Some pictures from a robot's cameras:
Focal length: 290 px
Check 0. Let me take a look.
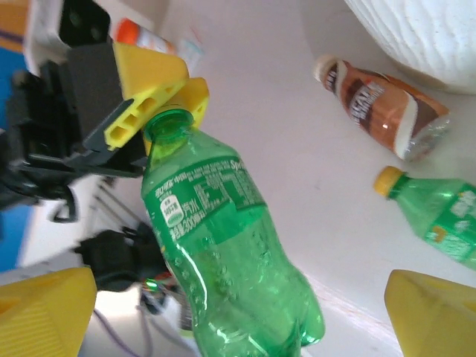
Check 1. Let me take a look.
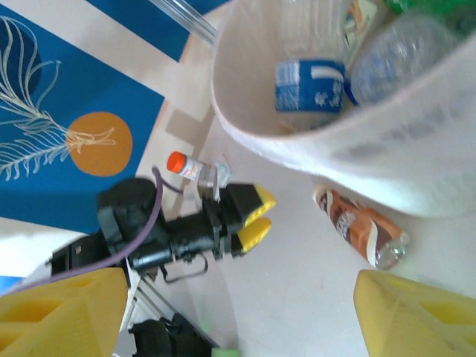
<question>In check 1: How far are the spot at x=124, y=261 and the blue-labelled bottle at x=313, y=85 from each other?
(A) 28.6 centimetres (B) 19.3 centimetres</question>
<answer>(A)</answer>
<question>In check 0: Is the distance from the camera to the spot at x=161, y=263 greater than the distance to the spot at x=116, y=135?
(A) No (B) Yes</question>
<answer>(B)</answer>
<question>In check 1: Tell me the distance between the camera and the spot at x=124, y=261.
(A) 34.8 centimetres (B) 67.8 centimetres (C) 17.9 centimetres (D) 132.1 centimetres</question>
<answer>(A)</answer>
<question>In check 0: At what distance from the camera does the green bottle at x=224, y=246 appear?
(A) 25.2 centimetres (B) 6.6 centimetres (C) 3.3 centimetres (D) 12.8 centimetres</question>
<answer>(D)</answer>
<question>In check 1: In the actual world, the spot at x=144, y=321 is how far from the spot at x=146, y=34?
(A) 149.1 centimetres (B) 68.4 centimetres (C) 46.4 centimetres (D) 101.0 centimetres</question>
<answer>(B)</answer>
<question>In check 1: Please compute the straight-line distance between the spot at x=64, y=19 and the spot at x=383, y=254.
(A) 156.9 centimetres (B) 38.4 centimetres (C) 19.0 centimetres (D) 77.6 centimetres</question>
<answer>(D)</answer>
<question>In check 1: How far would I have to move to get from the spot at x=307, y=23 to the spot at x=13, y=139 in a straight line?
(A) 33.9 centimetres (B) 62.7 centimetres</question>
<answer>(B)</answer>
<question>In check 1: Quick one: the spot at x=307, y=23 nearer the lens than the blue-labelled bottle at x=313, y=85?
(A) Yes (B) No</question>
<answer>(B)</answer>
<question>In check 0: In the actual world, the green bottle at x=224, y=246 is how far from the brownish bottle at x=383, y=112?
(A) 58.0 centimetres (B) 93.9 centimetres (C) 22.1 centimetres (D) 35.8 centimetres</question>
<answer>(C)</answer>
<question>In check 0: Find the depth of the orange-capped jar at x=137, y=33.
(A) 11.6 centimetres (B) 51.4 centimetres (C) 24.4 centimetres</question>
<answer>(B)</answer>
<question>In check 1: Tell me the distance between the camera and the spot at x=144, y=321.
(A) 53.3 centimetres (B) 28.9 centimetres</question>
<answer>(A)</answer>
